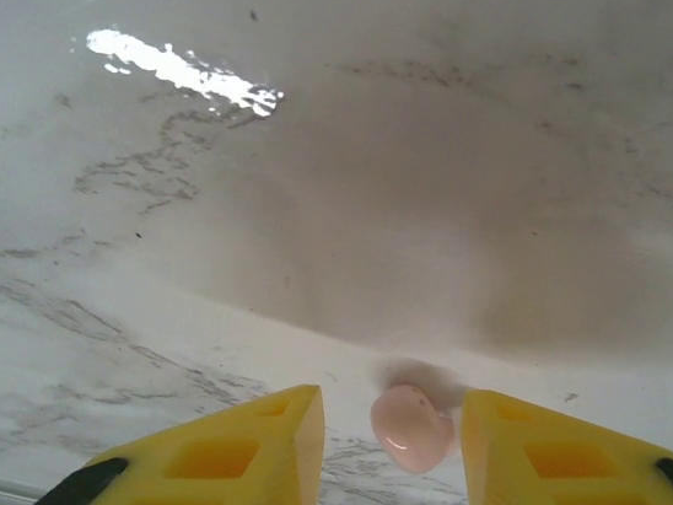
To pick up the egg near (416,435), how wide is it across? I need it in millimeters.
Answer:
19 mm.
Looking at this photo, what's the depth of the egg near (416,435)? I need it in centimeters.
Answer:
10.4 cm.
